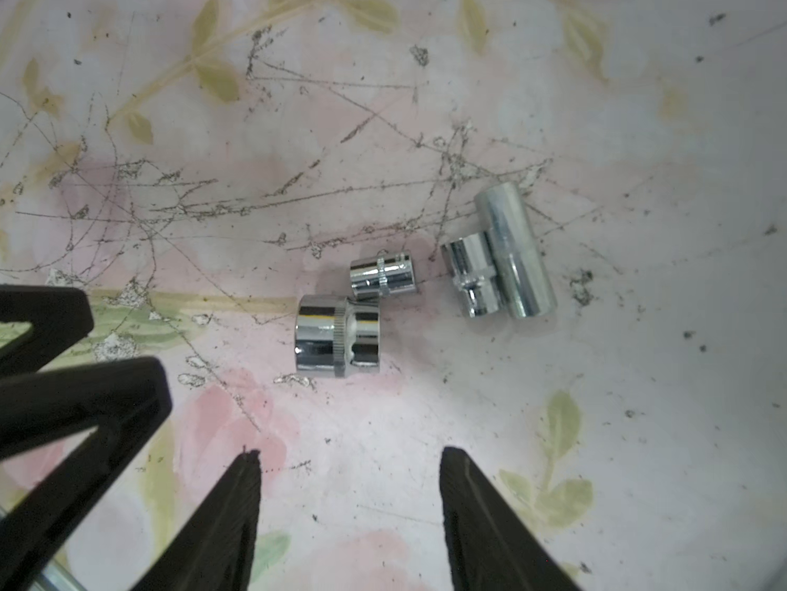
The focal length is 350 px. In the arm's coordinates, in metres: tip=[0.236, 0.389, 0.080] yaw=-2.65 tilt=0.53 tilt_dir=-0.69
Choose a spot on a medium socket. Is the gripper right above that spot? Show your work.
Medium socket: pixel (469, 276)
Spot straight below the gripper: (380, 392)
Offset right in the image ≈ 0.036 m
Offset up in the image ≈ 0.049 m
Image right, in the arm's axes = (cos(yaw), sin(yaw)) = (cos(-2.65), sin(-2.65)) = (-0.882, -0.472)
Image up, in the arm's axes = (-sin(yaw), cos(yaw)) = (0.472, -0.882)
Move = offset right × image right + offset up × image up = 0.036 × (-0.882, -0.472) + 0.049 × (0.472, -0.882) = (-0.009, -0.060) m
Goal = tip + move = (0.236, 0.389) + (-0.009, -0.060) = (0.227, 0.329) m
Length of the move = √((-0.009)² + (-0.060)²) = 0.061 m
Lined up (within 0.02 m)? 0.061 ≥ 0.02, so no
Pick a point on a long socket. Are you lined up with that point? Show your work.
Long socket: pixel (516, 254)
Spot straight below the gripper: (380, 392)
Offset right in the image ≈ 0.053 m
Offset up in the image ≈ 0.057 m
Image right, in the arm's axes = (cos(yaw), sin(yaw)) = (cos(-2.65), sin(-2.65)) = (-0.882, -0.472)
Image up, in the arm's axes = (-sin(yaw), cos(yaw)) = (0.472, -0.882)
Move = offset right × image right + offset up × image up = 0.053 × (-0.882, -0.472) + 0.057 × (0.472, -0.882) = (-0.020, -0.075) m
Goal = tip + move = (0.236, 0.389) + (-0.020, -0.075) = (0.216, 0.314) m
Length of the move = √((-0.020)² + (-0.075)²) = 0.078 m
Lined up (within 0.02 m)? 0.078 ≥ 0.02, so no
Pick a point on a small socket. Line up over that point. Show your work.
Small socket: pixel (385, 278)
Spot straight below the gripper: (380, 392)
Offset right in the image ≈ 0.004 m
Offset up in the image ≈ 0.048 m
Image right, in the arm's axes = (cos(yaw), sin(yaw)) = (cos(-2.65), sin(-2.65)) = (-0.882, -0.472)
Image up, in the arm's axes = (-sin(yaw), cos(yaw)) = (0.472, -0.882)
Move = offset right × image right + offset up × image up = 0.004 × (-0.882, -0.472) + 0.048 × (0.472, -0.882) = (0.019, -0.044) m
Goal = tip + move = (0.236, 0.389) + (0.019, -0.044) = (0.255, 0.345) m
Length of the move = √(0.019² + (-0.044)²) = 0.048 m
Already lined up (within 0.02 m)? 0.048 ≥ 0.02, so no
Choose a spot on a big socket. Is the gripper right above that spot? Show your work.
Big socket: pixel (338, 336)
Spot straight below the gripper: (380, 392)
Offset right in the image ≈ -0.011 m
Offset up in the image ≈ 0.028 m
Image right, in the arm's axes = (cos(yaw), sin(yaw)) = (cos(-2.65), sin(-2.65)) = (-0.882, -0.472)
Image up, in the arm's axes = (-sin(yaw), cos(yaw)) = (0.472, -0.882)
Move = offset right × image right + offset up × image up = -0.011 × (-0.882, -0.472) + 0.028 × (0.472, -0.882) = (0.023, -0.020) m
Goal = tip + move = (0.236, 0.389) + (0.023, -0.020) = (0.259, 0.369) m
Length of the move = √(0.023² + (-0.020)²) = 0.030 m
Lined up (within 0.02 m)? 0.030 ≥ 0.02, so no
